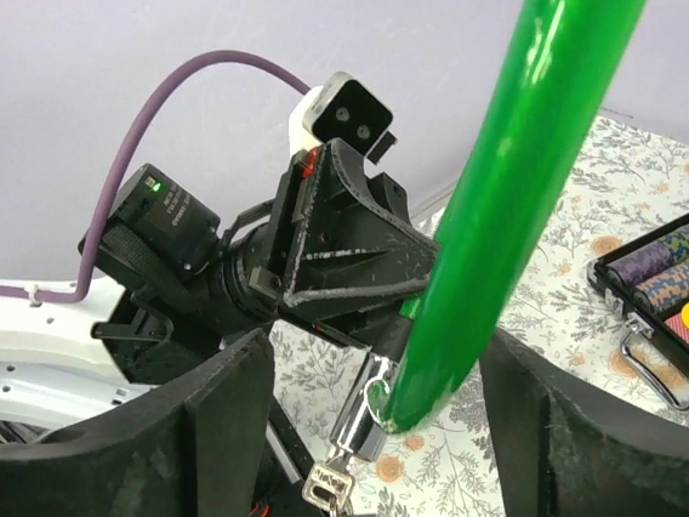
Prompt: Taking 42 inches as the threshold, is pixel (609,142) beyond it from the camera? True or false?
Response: False

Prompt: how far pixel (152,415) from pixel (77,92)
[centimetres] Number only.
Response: 62.2

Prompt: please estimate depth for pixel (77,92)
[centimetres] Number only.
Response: 60.8

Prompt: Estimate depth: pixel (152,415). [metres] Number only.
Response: 0.087

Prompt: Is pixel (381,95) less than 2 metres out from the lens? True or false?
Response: True

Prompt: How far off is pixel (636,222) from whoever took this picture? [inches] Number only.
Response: 26.9

